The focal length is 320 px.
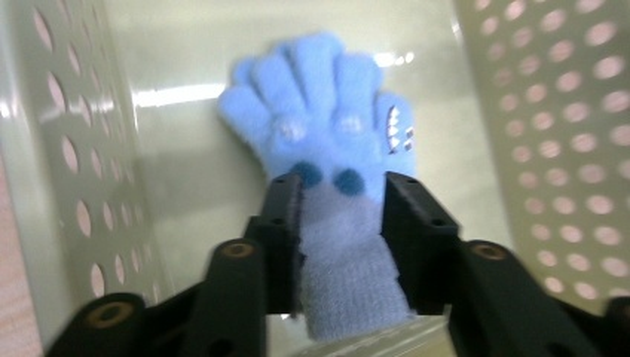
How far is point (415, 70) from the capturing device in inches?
7.46

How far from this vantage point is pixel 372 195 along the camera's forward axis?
13.0 cm

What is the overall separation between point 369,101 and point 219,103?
70 mm

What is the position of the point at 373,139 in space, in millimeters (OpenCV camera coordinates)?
(25, -17, 141)

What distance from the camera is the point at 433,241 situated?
71mm

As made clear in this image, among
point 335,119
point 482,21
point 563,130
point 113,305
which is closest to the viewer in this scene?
point 113,305

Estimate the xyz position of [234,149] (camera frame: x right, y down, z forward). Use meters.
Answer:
(-0.039, -0.014, 0.157)

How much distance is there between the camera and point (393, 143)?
153 mm

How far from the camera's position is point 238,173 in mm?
157

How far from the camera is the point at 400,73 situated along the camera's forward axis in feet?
0.612

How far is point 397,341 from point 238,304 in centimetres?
15.0

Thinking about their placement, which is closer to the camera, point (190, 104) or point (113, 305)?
point (113, 305)

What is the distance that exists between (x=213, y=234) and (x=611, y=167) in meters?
0.186

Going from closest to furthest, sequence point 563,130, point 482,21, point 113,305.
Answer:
1. point 113,305
2. point 563,130
3. point 482,21

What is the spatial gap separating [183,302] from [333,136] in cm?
8.9

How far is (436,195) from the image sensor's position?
0.189 m

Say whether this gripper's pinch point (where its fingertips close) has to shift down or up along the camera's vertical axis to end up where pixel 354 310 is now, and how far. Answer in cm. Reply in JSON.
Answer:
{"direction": "down", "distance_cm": 3.7}

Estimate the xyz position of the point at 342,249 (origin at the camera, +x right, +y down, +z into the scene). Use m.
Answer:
(0.010, 0.026, 0.117)

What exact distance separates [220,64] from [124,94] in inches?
1.78

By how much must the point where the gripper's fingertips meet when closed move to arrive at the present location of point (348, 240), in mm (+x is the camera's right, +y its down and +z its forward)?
(3, 15, 6)

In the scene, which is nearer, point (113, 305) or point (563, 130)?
point (113, 305)

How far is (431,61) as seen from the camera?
7.60 inches

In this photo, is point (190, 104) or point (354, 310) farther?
point (190, 104)

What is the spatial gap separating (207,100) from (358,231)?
0.311ft

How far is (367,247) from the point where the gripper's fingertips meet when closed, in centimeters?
2.1

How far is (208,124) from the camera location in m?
0.154

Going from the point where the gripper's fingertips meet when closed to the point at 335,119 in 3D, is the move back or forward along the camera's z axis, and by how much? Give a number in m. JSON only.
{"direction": "forward", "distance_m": 0.023}
